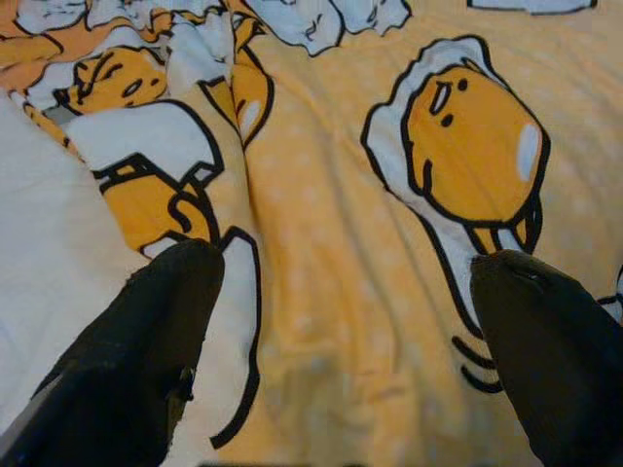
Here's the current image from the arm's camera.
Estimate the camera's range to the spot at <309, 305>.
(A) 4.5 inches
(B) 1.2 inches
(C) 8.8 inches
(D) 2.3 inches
(C) 8.8 inches

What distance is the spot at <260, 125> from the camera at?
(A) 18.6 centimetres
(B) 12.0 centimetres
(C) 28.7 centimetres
(C) 28.7 centimetres

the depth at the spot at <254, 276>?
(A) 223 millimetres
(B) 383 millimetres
(A) 223 millimetres

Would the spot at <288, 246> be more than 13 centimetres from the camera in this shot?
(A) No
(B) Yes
(B) Yes

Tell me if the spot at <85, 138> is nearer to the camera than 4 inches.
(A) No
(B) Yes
(A) No

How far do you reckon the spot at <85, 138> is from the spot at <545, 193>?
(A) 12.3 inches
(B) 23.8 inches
(A) 12.3 inches

